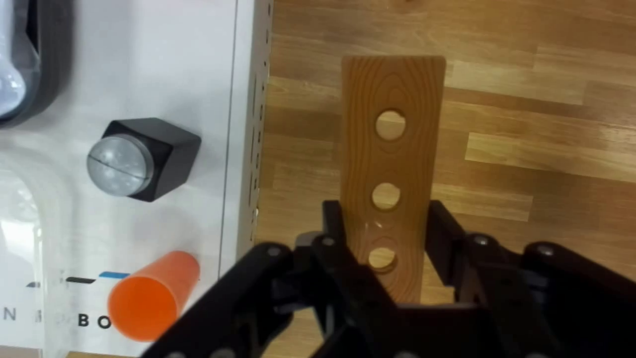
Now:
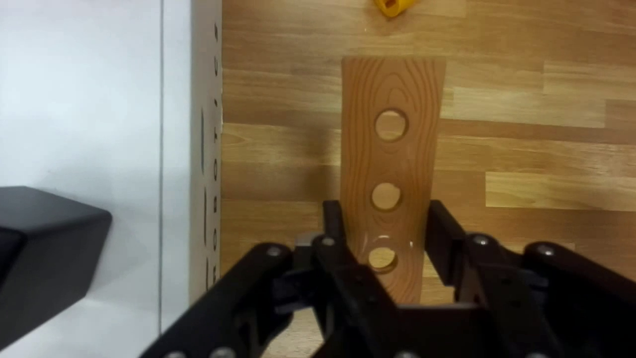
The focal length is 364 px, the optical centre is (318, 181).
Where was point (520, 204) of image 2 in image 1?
[494, 160]
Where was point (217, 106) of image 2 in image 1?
[266, 64]
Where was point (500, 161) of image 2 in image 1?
[483, 125]
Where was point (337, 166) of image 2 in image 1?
hidden
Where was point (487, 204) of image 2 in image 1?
[466, 157]
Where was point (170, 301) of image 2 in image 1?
[230, 192]
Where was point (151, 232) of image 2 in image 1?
[222, 151]
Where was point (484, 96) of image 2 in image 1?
[479, 70]
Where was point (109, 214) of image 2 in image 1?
[200, 138]
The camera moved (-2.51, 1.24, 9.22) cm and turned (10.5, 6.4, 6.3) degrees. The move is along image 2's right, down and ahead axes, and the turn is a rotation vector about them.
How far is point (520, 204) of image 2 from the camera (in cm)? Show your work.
Match in image 1: (494, 160)
Lens distortion: small
With the camera's turn undone = (494, 160) rotated by (-10.5, -6.4, -6.3) degrees = (447, 210)
Parallax in x = 447 - 520 = -73 px
Pixels from centre = 447 - 318 = 129 px
Depth = (focal length × move right - pixels from centre × move ahead) / parallax = (364 × (-2.51) - 129 × 9.22) / (-73) = (-913.64 - 1189.38) / (-73) = -2103.02 / (-73) = 28.8 cm
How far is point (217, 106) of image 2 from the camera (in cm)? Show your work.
Match in image 1: (266, 64)
Lens distortion: small
With the camera's turn undone = (266, 64) rotated by (-10.5, -6.4, -6.3) degrees = (218, 141)
Parallax in y = 141 - 106 = 35 px
Pixels from centre = 141 - 181 = -40 px
Depth = (focal length × move down - pixels from centre × move ahead) / parallax = (364 × 1.24 - (-40) × 9.22) / 35 = (451.36 - (-368.8)) / 35 = 820.16 / 35 = 23.4 cm
